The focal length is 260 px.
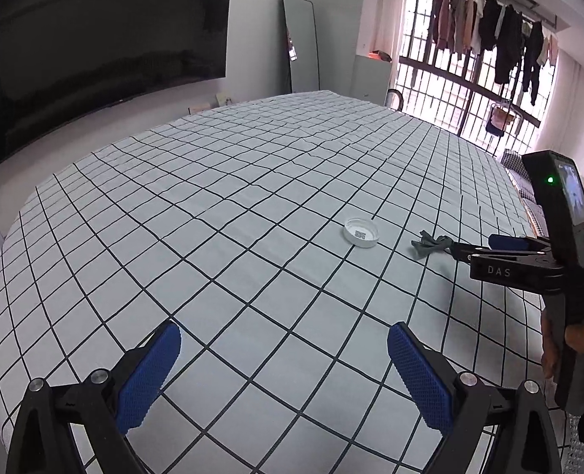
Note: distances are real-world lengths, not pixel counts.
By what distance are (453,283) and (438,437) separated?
16.2 cm

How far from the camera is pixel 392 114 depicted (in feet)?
2.750

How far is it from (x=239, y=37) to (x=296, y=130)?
148.4 cm

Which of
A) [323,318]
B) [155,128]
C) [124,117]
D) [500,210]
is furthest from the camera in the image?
[124,117]

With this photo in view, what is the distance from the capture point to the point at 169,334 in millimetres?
95

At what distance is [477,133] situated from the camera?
2871 mm

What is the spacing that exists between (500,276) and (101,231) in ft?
1.294

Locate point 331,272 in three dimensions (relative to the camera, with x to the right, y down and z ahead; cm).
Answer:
(3.6, 3.2, 23.0)

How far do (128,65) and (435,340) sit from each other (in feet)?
4.760

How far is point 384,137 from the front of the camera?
571 millimetres

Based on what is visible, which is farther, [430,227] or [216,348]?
[430,227]

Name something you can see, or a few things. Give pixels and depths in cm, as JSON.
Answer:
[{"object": "checked sheet", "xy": [241, 188], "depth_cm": 32.3}, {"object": "white lid", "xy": [361, 232], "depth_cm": 27.8}, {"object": "knotted grey scrap", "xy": [428, 244], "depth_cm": 25.9}]

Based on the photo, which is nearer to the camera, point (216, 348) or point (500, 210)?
point (216, 348)

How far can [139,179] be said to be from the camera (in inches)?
12.84

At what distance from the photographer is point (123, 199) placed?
0.936ft

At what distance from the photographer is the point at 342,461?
0.111m

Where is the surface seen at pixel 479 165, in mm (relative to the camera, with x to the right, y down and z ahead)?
(540, -212, 582)

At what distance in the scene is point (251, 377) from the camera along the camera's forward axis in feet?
0.497
